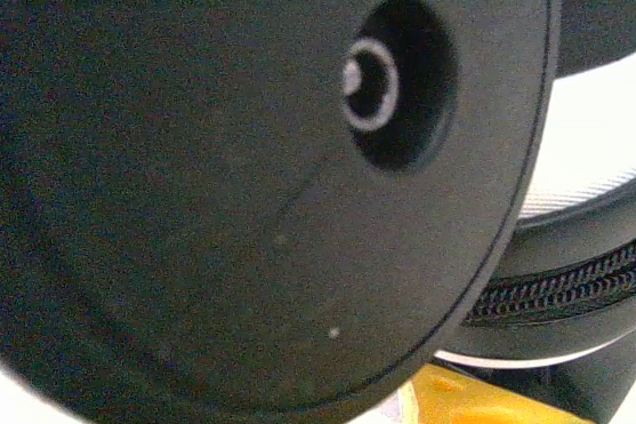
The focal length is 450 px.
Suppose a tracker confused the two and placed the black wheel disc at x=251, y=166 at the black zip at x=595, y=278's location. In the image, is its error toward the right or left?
Right
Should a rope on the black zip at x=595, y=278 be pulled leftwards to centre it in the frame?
Yes
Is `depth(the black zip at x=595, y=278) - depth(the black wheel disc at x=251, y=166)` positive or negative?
Positive
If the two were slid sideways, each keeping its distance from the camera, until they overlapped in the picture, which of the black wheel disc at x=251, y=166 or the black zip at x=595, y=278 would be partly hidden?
The black zip
